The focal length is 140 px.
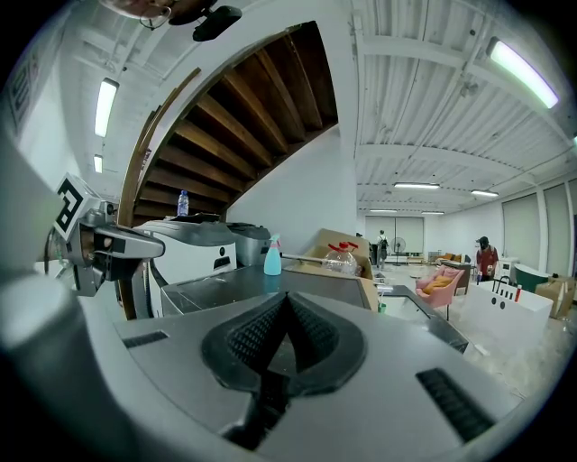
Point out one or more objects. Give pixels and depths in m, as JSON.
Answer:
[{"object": "blue spray bottle", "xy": [271, 256], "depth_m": 0.630}]

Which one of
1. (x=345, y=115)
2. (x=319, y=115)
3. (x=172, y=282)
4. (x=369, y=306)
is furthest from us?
(x=319, y=115)

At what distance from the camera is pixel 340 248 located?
34.52 inches

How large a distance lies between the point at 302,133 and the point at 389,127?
4.278 ft

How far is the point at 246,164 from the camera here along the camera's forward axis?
1.62 m

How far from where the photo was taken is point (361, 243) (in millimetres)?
1392

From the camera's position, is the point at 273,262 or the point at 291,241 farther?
the point at 291,241

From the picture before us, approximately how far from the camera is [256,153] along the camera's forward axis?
57.57 inches

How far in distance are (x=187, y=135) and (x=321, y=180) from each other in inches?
58.33

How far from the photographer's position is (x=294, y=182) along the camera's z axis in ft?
5.60

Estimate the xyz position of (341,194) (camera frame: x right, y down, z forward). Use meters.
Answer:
(0.660, -0.416, 1.639)

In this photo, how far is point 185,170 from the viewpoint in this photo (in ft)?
3.84

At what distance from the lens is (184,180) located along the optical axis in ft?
4.23

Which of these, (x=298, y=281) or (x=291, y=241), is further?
(x=291, y=241)

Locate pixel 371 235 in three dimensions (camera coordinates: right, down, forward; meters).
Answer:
(3.279, 0.304, 4.920)

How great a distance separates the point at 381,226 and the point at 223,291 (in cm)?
587.3

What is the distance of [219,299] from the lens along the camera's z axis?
33.9 cm

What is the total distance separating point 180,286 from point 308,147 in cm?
187.6
